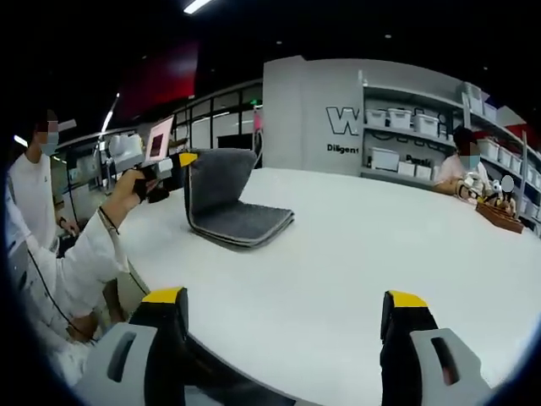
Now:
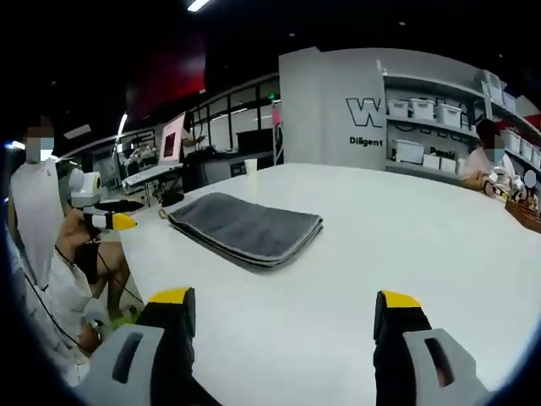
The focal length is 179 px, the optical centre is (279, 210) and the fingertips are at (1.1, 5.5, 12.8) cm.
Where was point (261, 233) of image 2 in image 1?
[240, 222]
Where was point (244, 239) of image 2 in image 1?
[225, 226]
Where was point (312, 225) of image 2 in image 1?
[284, 217]
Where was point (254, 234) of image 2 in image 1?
[234, 223]
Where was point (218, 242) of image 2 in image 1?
[201, 228]
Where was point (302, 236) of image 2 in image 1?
[275, 225]
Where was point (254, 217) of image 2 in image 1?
[234, 210]
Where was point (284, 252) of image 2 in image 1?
[259, 235]
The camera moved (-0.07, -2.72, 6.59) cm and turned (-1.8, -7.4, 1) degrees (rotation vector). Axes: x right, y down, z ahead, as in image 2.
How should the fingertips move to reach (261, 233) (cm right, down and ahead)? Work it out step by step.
Match in image 1: (240, 222)
Lens distortion: small
Corrected for the turn = (240, 222) rotated by (1.8, 7.4, -1) degrees = (264, 217)
Shift in y = 217 − 233 = -16 px
Pixels from centre = 217 − 210 = 7 px
Depth = (focal length × move down − pixels from centre × move ahead) ÷ shift = (179 × (-2.72) − 7 × 6.59) ÷ (-16) = (-486.88 − 46.13) ÷ (-16) = -533.01 ÷ (-16) = 33.3 cm
Right of the camera = (x − centre x) × depth ÷ focal length = (261 − 279) × 33.3 ÷ 179 = -3.3 cm
Down from the camera = (y − centre y) × depth ÷ focal length = (233 − 210) × 33.3 ÷ 179 = 4.3 cm
Offset = (right, down, depth) − fingertips = (-3.3, 4.3, 33.3) − (1.1, 5.5, 12.8) = (-4.4, -1.2, 20.5) cm
Between the fingers? no
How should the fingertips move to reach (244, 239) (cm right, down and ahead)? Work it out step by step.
Match in image 1: (225, 226)
Lens distortion: small
Corrected for the turn = (225, 226) rotated by (1.8, 7.4, -1) degrees = (250, 221)
Shift in y = 221 − 239 = -18 px
Pixels from centre = 221 − 210 = 11 px
Depth = (focal length × move down − pixels from centre × move ahead) ÷ shift = (179 × (-2.72) − 11 × 6.59) ÷ (-18) = (-486.88 − 72.49) ÷ (-18) = -559.37 ÷ (-18) = 31.1 cm
Right of the camera ≈ -6.2 cm
Down from the camera ≈ 5.2 cm
Offset = (right, down, depth) − fingertips = (-6.2, 5.2, 31.1) − (1.1, 5.5, 12.8) = (-7.3, -0.3, 18.3) cm
Between the fingers? no
